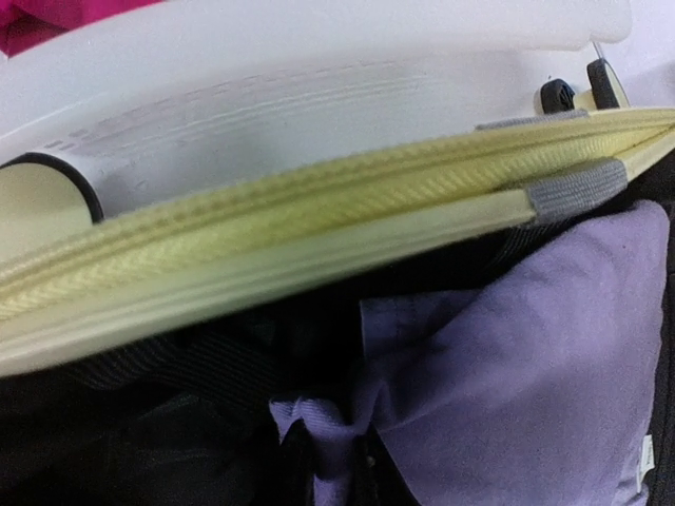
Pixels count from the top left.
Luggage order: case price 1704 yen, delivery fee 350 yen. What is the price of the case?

1704 yen

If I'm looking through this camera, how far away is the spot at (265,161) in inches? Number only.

5.9

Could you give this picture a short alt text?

Close-up of an open case with a pale yellow zippered rim and purple cloth inside its dark interior.

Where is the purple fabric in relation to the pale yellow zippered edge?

Below it, in the dark interior

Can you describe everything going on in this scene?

A pale yellow zippered edge with a grey fabric tab runs diagonally across the view, apparently the rim of an open case. Below it, purple cloth lies against a dark lining. Above it are a smooth white surface and a bit of bright pink in the top left corner.

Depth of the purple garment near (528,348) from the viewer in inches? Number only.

4.4

